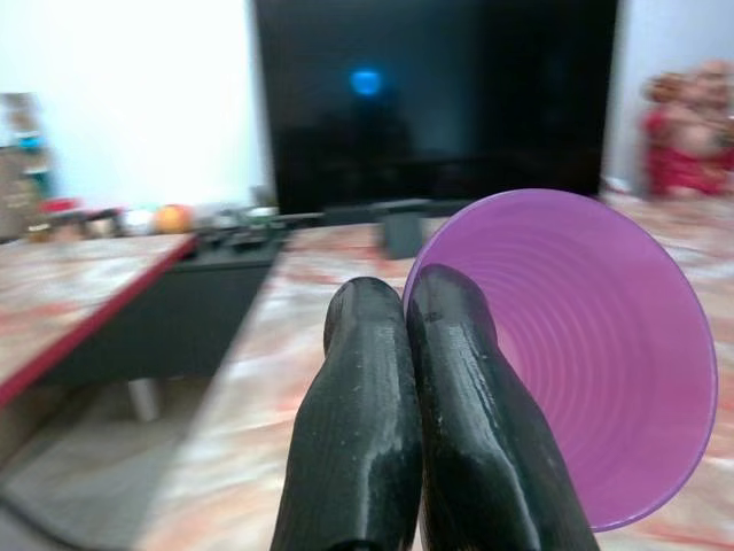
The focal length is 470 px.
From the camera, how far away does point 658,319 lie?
0.376ft

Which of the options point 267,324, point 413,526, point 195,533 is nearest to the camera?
point 413,526

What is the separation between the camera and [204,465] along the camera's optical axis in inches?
11.85

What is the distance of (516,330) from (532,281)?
0.062 feet

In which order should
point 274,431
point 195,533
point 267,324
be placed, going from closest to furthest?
1. point 195,533
2. point 274,431
3. point 267,324

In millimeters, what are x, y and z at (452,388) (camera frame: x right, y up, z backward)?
(11, -16, -65)

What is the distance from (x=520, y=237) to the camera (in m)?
0.129

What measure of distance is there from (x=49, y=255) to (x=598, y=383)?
3.319 ft

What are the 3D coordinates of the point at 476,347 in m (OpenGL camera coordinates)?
(0.016, -0.011, -0.071)

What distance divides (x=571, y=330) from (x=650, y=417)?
0.033 m

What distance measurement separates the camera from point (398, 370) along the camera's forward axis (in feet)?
0.223

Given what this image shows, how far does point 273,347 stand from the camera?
0.451 metres

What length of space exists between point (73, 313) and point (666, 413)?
640 mm

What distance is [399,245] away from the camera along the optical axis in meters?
0.683

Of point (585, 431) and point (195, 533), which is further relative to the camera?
point (195, 533)

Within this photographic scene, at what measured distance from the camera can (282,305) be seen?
549mm

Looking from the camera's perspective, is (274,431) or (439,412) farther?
(274,431)

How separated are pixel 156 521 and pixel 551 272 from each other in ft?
0.840

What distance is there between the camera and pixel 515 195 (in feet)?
0.376

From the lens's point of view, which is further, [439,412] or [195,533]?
[195,533]

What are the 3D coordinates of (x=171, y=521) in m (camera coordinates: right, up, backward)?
(-0.112, -0.140, -0.259)

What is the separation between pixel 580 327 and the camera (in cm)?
13.5
